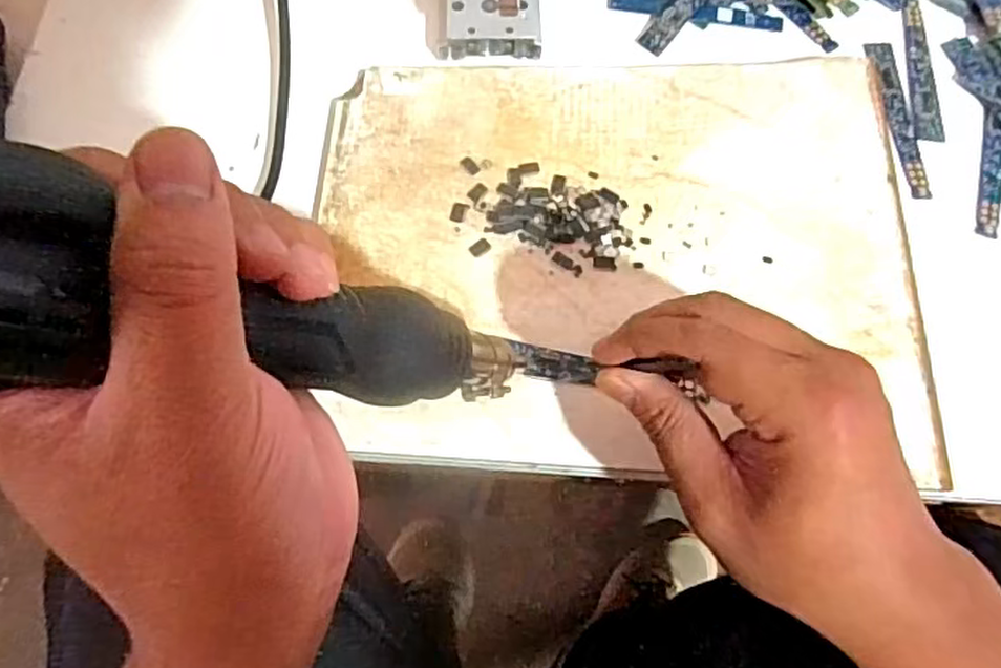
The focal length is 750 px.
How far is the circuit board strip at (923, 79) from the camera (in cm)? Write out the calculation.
Edge pixels: (907, 3), (930, 141)
Physical size ≈ 8.0 cm
Size in the image = √((930 − 907)² + (141 − 3)²) = 140 px
Distance = focal length × physical size / size in the image = 750 × 8.0 / 140 = 42.9 cm
